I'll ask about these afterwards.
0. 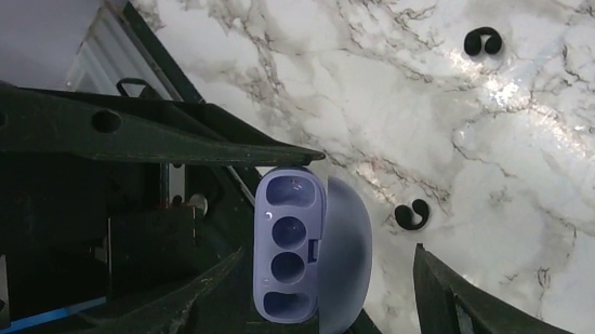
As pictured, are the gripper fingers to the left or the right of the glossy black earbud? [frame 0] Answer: left
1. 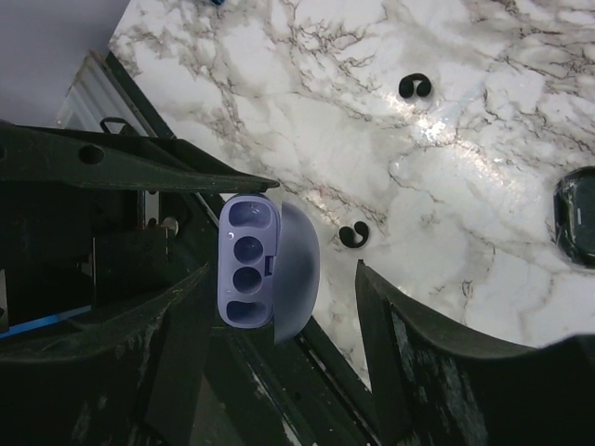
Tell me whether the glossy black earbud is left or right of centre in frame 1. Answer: right
